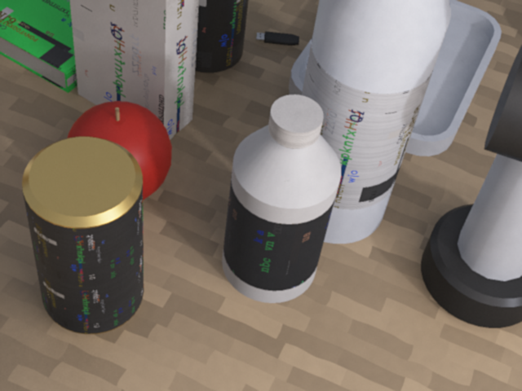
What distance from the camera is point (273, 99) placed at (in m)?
0.708

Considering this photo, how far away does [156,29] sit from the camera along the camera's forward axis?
581 mm

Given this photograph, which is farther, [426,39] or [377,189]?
[377,189]

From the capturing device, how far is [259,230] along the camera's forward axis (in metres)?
0.528

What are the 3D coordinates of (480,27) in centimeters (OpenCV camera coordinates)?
(19.8, -15.2, 78.5)

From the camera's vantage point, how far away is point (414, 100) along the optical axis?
52.5 cm

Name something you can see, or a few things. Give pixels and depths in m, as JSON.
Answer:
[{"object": "plug", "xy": [278, 38], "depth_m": 0.747}, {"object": "can", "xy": [86, 232], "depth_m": 0.469}]

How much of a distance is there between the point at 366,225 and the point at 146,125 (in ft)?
0.553

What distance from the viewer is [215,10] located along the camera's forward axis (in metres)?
0.662

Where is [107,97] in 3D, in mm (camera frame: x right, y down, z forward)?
(-118, -75, 667)

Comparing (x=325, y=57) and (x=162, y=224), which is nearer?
(x=325, y=57)

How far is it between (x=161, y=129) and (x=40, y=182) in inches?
5.42

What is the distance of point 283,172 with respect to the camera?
19.67 inches

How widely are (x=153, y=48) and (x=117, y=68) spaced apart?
52 millimetres

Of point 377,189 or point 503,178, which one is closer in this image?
point 503,178

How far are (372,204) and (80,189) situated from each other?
0.693 feet

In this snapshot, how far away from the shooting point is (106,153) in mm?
494

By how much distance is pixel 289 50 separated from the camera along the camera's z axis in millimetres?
747
